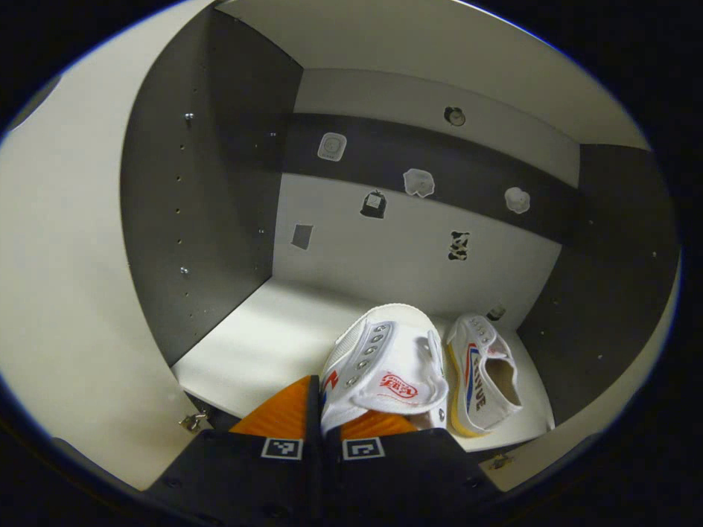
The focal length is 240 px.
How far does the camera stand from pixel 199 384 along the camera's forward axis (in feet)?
0.58

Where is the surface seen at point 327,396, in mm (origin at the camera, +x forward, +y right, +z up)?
(113, -11, -84)

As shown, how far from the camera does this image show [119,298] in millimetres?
97

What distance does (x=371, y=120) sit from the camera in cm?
27.2

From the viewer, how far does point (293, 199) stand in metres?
0.34

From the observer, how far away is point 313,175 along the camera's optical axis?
1.036 feet

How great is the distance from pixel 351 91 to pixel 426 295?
1.224ft

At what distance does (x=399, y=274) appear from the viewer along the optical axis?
36.9 cm

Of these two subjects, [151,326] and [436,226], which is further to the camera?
[436,226]

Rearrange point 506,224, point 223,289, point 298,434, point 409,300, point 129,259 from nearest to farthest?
point 298,434, point 129,259, point 223,289, point 506,224, point 409,300

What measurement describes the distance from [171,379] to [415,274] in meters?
0.36

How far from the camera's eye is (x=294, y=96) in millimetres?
256

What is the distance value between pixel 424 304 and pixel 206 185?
0.37 metres

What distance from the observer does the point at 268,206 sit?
316 millimetres

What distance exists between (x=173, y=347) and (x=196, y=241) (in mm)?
128

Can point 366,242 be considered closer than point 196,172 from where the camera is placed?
No

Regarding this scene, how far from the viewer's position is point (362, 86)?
0.25 meters

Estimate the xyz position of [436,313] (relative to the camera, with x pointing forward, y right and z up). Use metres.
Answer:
(0.394, 0.150, -0.099)

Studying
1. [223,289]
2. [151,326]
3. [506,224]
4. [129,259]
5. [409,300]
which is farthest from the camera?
[409,300]

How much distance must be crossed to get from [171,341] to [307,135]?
338mm

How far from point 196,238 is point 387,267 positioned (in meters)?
0.27

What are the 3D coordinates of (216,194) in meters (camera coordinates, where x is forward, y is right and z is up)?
(0.196, -0.130, 0.077)

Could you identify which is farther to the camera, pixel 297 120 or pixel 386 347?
pixel 297 120
